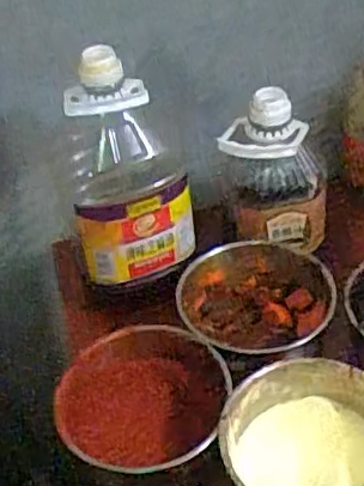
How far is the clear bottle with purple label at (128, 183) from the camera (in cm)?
84.0
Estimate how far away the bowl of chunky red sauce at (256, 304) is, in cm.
81.3
